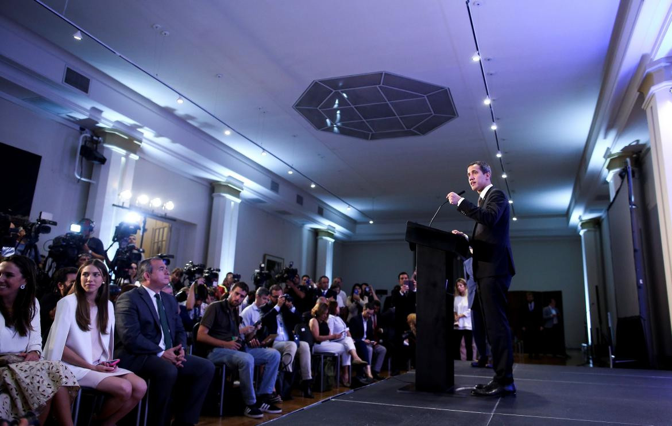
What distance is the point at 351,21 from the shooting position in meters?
5.06

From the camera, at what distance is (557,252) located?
47.0ft

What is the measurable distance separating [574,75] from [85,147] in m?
6.69

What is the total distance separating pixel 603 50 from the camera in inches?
215

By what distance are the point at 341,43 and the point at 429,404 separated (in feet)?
14.7

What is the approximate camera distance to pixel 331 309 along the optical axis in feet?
20.5

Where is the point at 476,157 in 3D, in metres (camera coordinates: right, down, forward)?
(2.76, -1.08, 9.20)

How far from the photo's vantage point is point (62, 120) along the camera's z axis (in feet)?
21.2

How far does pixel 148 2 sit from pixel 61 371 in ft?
13.1

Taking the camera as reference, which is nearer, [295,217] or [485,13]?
[485,13]

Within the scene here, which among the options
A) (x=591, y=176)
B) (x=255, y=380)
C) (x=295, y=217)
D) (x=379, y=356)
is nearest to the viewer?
(x=255, y=380)

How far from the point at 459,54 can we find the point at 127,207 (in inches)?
204

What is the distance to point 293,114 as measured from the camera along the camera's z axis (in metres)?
7.41

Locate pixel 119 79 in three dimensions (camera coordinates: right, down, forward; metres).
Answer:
(-3.00, -1.86, 6.50)

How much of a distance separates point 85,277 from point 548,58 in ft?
18.0

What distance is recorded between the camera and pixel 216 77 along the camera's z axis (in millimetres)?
6344

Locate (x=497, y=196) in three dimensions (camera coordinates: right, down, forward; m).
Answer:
(0.87, -0.09, 2.50)

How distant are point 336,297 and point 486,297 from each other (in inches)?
239

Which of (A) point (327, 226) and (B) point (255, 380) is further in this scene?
(A) point (327, 226)

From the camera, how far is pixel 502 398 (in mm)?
2186

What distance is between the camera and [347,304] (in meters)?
8.68

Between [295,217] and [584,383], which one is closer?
[584,383]

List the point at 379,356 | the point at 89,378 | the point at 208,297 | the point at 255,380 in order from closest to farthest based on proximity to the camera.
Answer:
the point at 89,378
the point at 255,380
the point at 208,297
the point at 379,356
